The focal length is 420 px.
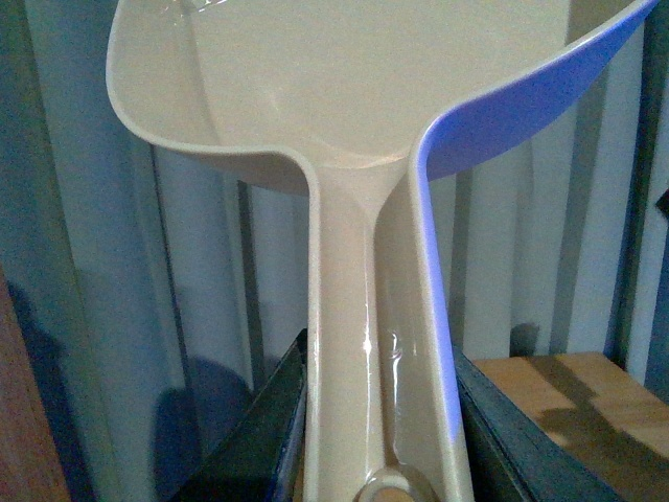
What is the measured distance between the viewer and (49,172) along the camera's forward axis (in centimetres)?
56.3

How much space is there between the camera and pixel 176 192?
1.875ft

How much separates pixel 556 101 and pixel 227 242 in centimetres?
56.2

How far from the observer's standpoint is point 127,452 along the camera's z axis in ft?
2.239

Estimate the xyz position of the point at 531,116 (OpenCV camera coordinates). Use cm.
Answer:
(5.0, -3.5, 10.5)

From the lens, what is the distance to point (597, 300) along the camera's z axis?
69.1cm

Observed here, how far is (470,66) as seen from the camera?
0.560 feet

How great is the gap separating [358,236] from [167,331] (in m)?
0.634

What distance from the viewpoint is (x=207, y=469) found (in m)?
0.061

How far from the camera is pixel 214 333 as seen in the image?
0.644 meters

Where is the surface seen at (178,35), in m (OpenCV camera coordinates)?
(-0.079, -0.113, 0.210)

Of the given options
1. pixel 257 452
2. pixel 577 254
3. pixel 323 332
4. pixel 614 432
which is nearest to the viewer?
pixel 257 452

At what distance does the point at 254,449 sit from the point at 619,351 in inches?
32.63

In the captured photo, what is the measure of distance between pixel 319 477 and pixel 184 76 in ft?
0.645

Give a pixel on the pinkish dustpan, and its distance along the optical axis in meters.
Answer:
(355,105), 0.183 meters

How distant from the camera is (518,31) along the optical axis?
16.6cm

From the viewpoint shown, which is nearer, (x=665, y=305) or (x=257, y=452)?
(x=257, y=452)

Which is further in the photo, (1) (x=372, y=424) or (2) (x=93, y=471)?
(2) (x=93, y=471)
